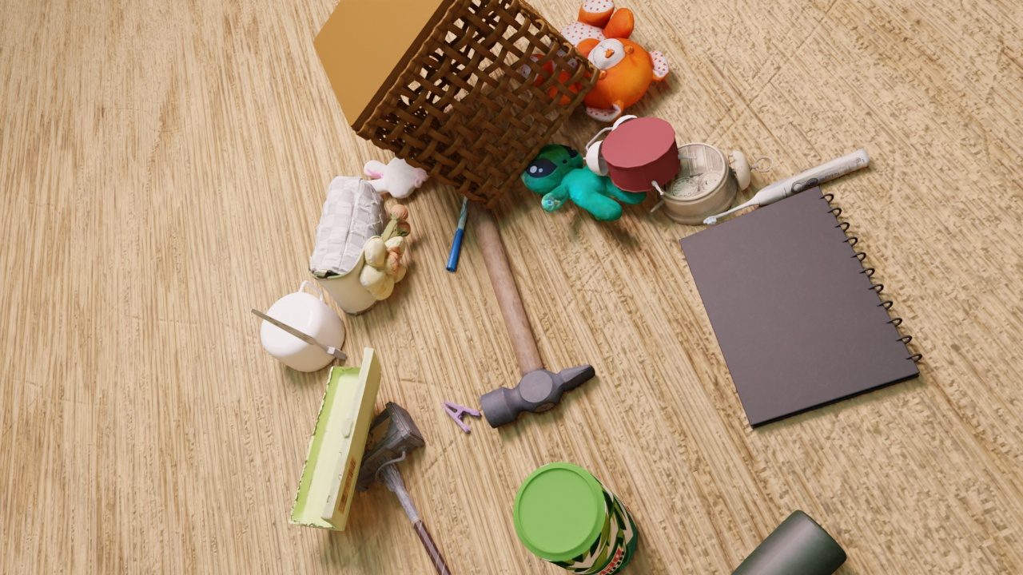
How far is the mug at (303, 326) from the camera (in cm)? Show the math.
Edges: (282, 296), (322, 369)
Actual size: about 10.9 cm
Apparent size = sqrt((322 - 282)^2 + (369 - 296)^2) = 83 px
Focal length: about 730 px
Depth = focal length * actual size / apparent size = 730 * 10.9 / 83 = 95.9 cm
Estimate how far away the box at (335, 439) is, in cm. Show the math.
Edges: (366, 347), (319, 528)
Actual size: about 20.7 cm
Apparent size = sqrt((366 - 319)^2 + (528 - 347)^2) = 187 px
Depth = focal length * actual size / apparent size = 730 * 20.7 / 187 = 80.8 cm
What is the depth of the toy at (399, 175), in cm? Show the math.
Edges: (366, 162), (417, 188)
Actual size: about 8.2 cm
Apparent size = sqrt((417 - 366)^2 + (188 - 162)^2) = 57 px
Depth = focal length * actual size / apparent size = 730 * 8.2 / 57 = 105.0 cm
